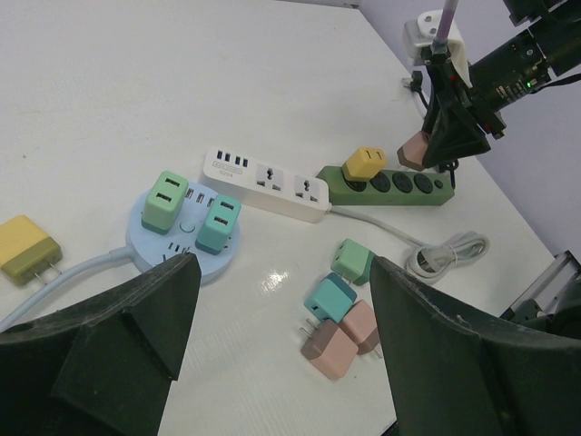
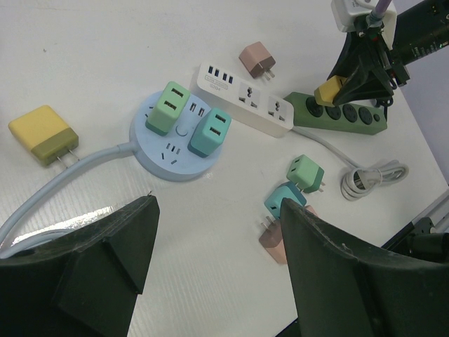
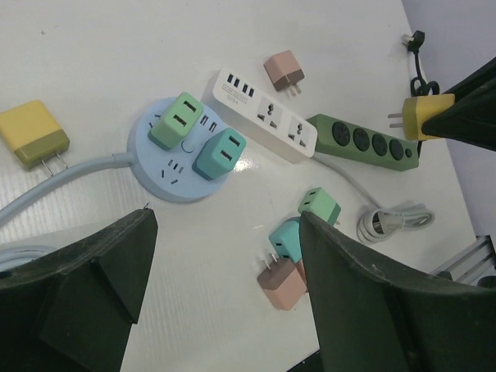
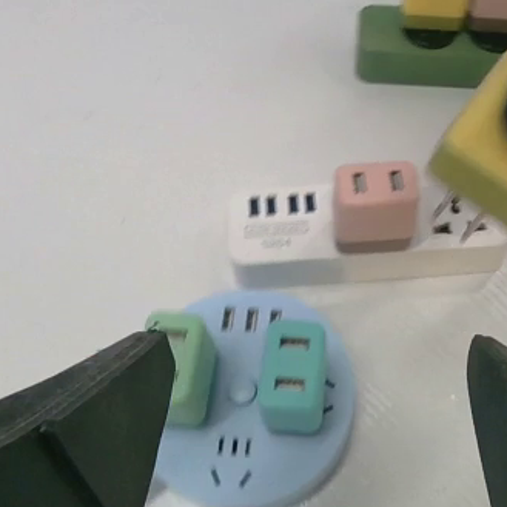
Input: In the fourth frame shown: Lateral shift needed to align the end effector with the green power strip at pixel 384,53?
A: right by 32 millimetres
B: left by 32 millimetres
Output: A: right by 32 millimetres
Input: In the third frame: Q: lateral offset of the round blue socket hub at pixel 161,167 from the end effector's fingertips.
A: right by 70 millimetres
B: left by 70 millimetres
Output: B: left by 70 millimetres
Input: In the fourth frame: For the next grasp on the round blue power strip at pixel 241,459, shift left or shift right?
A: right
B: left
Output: B: left
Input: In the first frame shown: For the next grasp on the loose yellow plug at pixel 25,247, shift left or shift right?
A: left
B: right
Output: A: left
